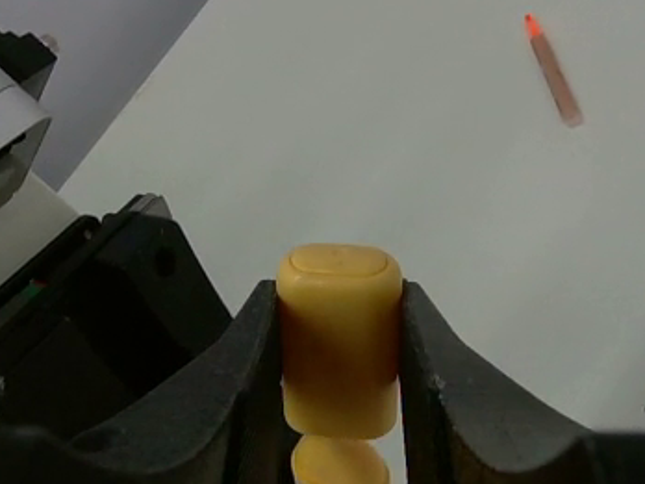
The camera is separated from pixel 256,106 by 62.7 centimeters.
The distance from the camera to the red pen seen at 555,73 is 49.9 centimeters.
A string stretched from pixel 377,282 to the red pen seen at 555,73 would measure 42.0 centimeters.
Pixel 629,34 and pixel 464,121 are 12.9 centimeters apart.
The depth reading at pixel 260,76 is 63.9 centimeters.
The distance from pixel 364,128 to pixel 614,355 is 25.3 centimeters.
